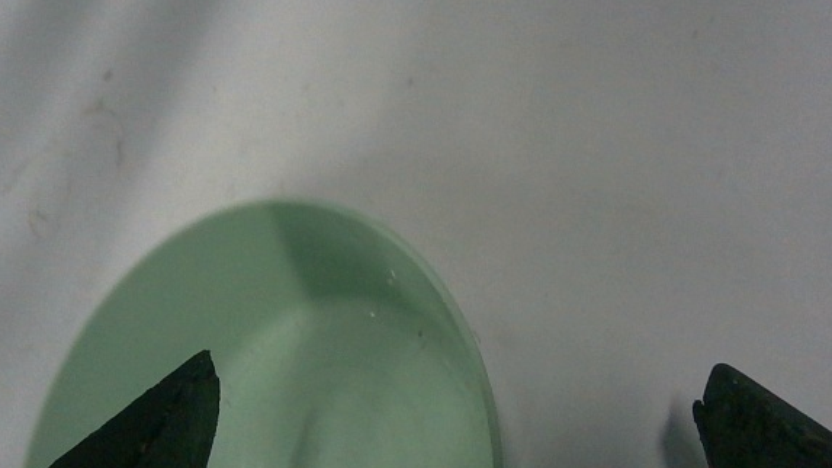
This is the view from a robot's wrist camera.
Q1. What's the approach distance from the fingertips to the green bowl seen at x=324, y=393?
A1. 4.5 cm or so.

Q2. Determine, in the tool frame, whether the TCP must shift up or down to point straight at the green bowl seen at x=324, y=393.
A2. Move down.

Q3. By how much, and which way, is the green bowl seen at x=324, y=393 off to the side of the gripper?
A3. Just about 3.2 cm to the left.

